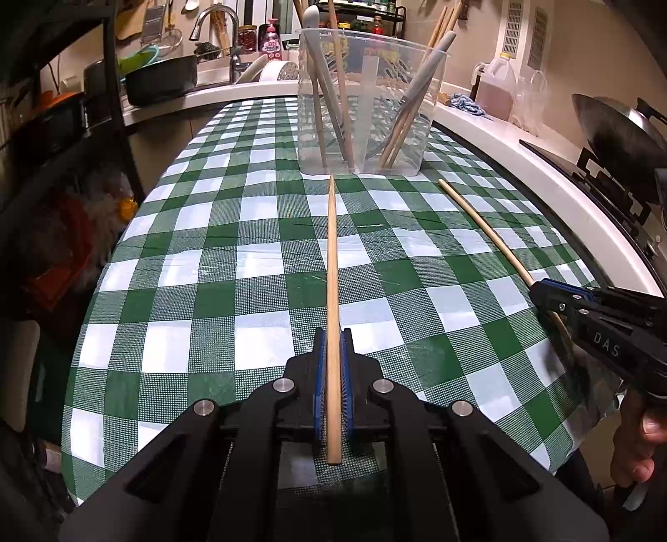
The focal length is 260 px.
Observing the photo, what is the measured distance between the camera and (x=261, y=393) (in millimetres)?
71

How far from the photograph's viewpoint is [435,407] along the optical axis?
0.069 metres

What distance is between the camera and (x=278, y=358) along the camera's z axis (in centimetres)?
12.0

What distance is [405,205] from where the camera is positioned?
0.223 meters

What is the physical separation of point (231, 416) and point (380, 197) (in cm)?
20.9

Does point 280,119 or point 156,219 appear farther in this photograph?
point 280,119

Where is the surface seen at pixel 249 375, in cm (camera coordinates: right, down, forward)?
(-4.1, 5.1, 11.2)

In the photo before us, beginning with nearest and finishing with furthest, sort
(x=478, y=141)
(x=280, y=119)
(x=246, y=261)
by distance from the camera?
1. (x=246, y=261)
2. (x=478, y=141)
3. (x=280, y=119)

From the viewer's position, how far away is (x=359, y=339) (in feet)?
0.430

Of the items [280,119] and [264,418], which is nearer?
[264,418]

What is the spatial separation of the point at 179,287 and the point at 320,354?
10.7 cm

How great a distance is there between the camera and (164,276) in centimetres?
14.7

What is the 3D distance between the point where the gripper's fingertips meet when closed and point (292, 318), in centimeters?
2.5

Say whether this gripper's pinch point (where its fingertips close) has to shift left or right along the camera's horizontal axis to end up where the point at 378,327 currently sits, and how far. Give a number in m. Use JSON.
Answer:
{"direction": "right", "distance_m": 0.024}

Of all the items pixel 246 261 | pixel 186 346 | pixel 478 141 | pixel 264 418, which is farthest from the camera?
pixel 478 141

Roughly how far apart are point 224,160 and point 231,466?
1.024 ft

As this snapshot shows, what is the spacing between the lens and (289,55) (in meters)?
0.812

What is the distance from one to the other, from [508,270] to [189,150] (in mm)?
421

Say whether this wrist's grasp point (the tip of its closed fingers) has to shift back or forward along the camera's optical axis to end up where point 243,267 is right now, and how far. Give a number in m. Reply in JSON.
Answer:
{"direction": "forward", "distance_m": 0.028}

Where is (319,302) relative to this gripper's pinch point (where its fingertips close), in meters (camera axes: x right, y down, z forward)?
(-0.008, -0.017, 0.015)

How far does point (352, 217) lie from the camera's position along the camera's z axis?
20.2 cm

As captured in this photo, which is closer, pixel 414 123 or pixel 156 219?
pixel 156 219

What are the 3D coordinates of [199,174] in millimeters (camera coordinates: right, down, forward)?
(-152, -108, 246)

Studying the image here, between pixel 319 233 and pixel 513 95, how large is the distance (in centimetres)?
87.9

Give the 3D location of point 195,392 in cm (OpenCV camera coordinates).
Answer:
(-6.8, 5.9, 10.2)

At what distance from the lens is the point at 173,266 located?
0.503ft

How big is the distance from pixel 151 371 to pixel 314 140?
0.764ft
